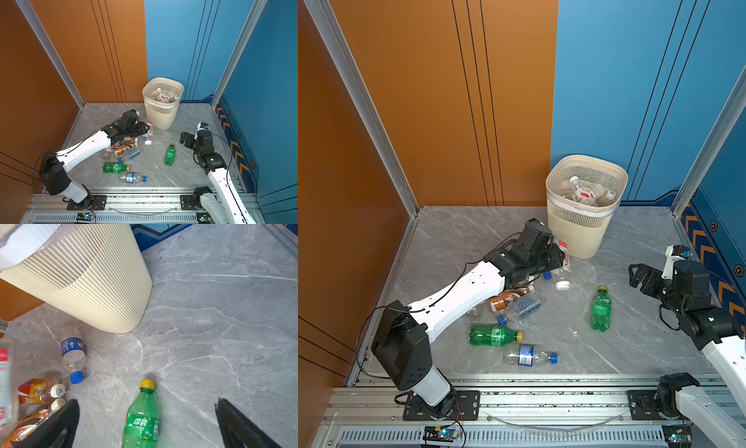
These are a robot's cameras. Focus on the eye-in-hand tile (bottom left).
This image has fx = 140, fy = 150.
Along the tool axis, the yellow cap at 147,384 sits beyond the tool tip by 5.5 in.
